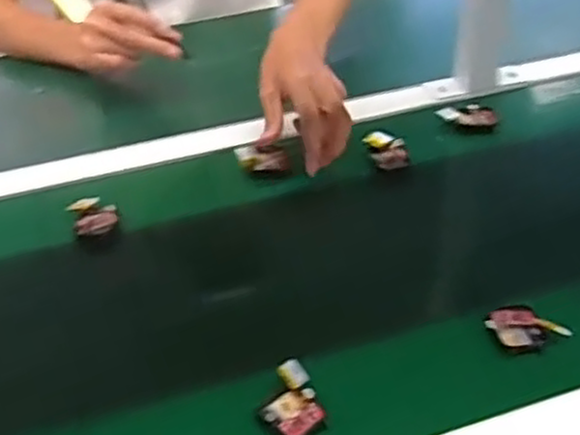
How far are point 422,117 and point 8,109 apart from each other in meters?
0.482

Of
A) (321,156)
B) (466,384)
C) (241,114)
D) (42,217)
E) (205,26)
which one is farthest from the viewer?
(205,26)

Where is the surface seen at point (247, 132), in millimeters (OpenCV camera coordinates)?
(-42, -84, 749)

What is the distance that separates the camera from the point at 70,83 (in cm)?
93.6

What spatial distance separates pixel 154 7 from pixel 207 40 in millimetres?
104

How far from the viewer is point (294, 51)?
2.441 feet

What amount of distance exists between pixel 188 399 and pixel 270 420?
0.409ft

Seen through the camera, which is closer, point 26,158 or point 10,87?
point 26,158

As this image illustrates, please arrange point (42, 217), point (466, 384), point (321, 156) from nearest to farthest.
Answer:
point (466, 384), point (321, 156), point (42, 217)

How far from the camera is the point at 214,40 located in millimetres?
1054

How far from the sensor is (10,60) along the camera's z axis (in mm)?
983

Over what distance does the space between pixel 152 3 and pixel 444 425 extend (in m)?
0.781

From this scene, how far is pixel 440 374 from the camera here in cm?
56.1

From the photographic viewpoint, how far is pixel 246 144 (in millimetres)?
741

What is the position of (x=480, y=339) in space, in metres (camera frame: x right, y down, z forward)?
(0.144, 0.092, 0.569)

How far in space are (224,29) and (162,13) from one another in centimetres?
10.1

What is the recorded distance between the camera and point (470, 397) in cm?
55.1

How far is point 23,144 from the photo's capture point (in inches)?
32.99

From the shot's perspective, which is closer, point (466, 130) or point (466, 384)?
point (466, 384)

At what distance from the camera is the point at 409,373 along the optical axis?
0.562 meters

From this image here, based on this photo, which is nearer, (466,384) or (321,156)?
(466,384)

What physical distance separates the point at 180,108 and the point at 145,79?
63 mm

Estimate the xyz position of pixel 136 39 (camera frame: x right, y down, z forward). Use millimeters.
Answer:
(-164, -191, 811)
